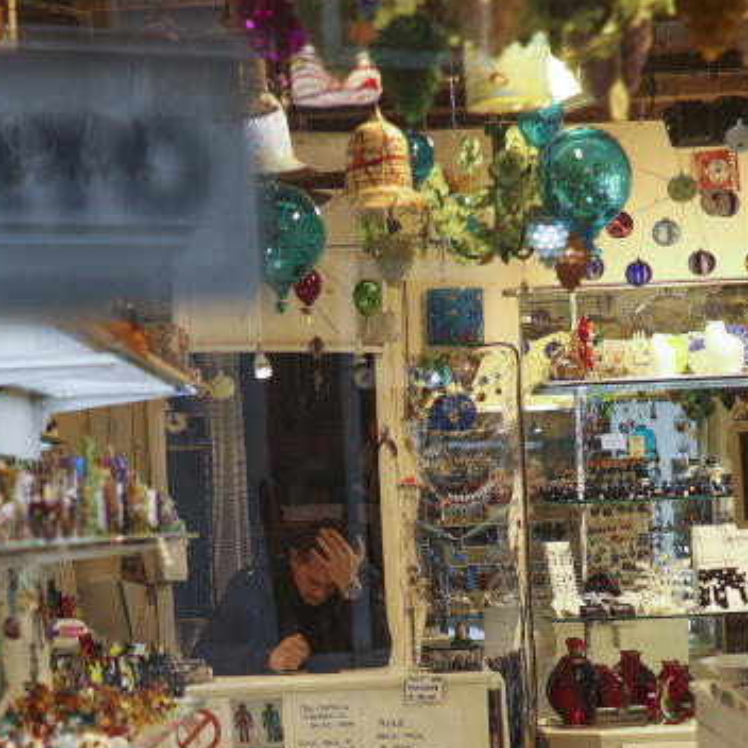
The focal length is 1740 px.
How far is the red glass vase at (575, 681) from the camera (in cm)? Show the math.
Edge pixels: (575, 637), (575, 726)
Physical size ≈ 37.2 cm
Apparent size = 726 - 637 = 89 px
Distance from the camera = focal length × physical size / apparent size = 1740 × 37.2 / 89 = 727.3 cm
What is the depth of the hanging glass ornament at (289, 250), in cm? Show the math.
Edge pixels: (278, 182), (278, 303)
Physical size ≈ 34.7 cm
Apparent size = 303 - 182 = 121 px
Distance from the camera = focal length × physical size / apparent size = 1740 × 34.7 / 121 = 499.0 cm
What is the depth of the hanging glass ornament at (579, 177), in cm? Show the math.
Edge pixels: (588, 126), (588, 241)
Physical size ≈ 31.5 cm
Apparent size = 241 - 126 = 115 px
Distance from the camera = focal length × physical size / apparent size = 1740 × 31.5 / 115 = 476.6 cm
